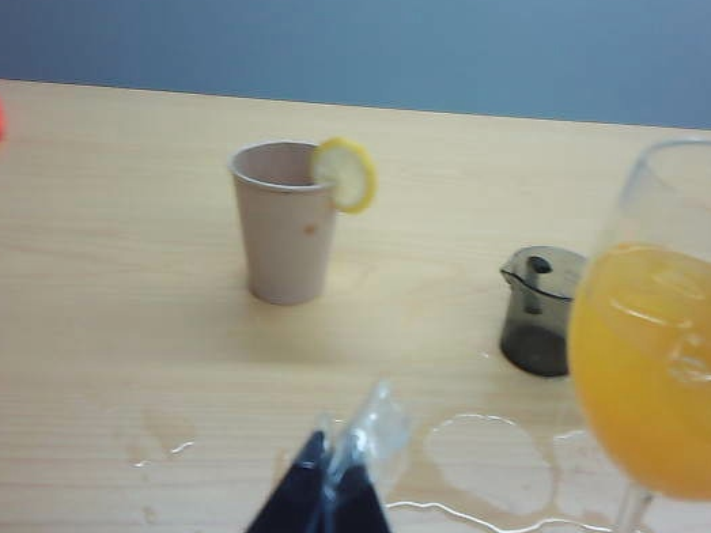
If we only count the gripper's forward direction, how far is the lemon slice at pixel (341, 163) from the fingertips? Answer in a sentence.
Along the tool axis, the lemon slice at pixel (341, 163) sits beyond the tool tip by 27.3 centimeters.

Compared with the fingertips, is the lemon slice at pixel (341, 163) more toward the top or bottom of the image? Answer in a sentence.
The lemon slice at pixel (341, 163) is closer to the top edge than the fingertips.

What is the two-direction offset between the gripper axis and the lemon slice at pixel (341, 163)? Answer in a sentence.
To line the gripper up with the lemon slice at pixel (341, 163) in its own frame, it should move 2.3 centimeters left and 7.6 centimeters down.

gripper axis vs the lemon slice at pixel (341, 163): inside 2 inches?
no

